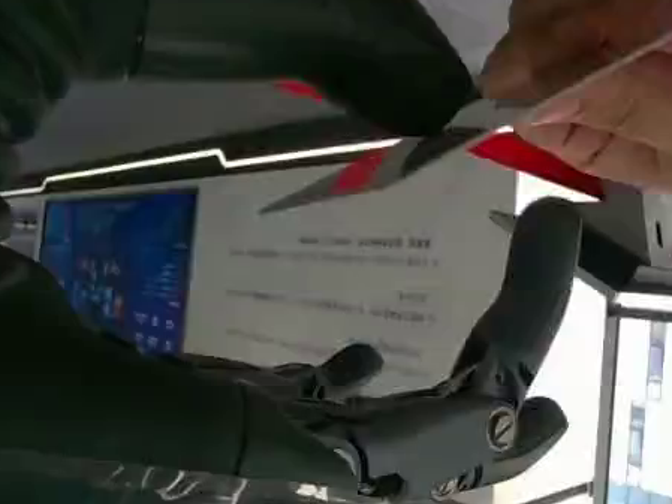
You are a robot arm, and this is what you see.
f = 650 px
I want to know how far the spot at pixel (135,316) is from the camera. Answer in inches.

Roughly 240.5 inches from the viewpoint.

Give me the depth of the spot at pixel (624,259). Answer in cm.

It's 105.2 centimeters away.

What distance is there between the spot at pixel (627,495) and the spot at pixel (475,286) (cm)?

About 166.0 centimeters.

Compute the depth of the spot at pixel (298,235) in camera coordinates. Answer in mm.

The camera is 4335 millimeters from the spot at pixel (298,235).

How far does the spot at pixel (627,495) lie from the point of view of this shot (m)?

I'd estimate 3.539 meters.

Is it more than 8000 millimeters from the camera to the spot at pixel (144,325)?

No

